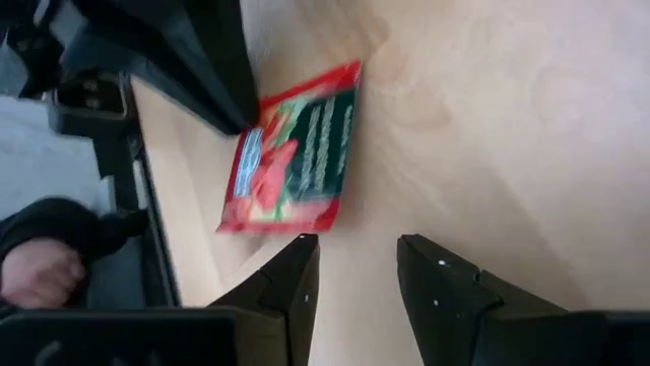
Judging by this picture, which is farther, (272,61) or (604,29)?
(272,61)

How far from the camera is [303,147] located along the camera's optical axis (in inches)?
5.33

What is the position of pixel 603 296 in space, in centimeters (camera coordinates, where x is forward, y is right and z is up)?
(7.7, 6.5, -2.6)

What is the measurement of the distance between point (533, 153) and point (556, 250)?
26mm

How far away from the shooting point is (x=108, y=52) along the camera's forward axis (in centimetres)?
14.3

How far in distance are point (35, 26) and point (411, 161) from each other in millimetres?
176

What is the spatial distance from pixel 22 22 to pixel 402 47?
0.543 ft

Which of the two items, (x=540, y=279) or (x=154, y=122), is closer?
(x=540, y=279)

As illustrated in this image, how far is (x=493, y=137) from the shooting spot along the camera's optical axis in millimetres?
93

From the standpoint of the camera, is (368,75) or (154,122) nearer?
(368,75)

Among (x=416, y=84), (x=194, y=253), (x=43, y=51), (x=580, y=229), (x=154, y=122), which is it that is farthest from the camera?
(x=154, y=122)

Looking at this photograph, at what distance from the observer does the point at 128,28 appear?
0.140 meters

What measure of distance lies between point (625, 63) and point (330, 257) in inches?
4.07

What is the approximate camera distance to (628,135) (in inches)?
3.00

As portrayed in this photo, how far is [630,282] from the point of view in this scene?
0.074 meters

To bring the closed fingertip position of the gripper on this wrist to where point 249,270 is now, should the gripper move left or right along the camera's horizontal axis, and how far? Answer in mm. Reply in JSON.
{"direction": "left", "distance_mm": 49}

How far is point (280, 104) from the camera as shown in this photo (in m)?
0.149

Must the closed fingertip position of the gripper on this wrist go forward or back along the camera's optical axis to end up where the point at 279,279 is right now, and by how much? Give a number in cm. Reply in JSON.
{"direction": "back", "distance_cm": 3.8}

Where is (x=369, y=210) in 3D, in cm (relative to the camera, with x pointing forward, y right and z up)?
(12.0, 1.5, -0.9)

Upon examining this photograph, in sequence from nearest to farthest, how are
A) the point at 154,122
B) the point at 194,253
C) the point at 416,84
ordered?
1. the point at 416,84
2. the point at 194,253
3. the point at 154,122

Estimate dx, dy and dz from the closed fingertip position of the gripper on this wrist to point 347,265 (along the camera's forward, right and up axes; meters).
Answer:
(0.015, -0.003, -0.011)

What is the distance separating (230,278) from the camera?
17.3 centimetres

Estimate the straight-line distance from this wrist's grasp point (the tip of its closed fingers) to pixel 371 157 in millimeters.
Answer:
32

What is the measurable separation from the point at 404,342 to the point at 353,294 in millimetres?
23

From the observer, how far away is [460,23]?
0.100 m

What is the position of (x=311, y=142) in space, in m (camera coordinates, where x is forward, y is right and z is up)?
(0.133, -0.006, 0.017)

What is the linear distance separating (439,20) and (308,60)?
0.189 feet
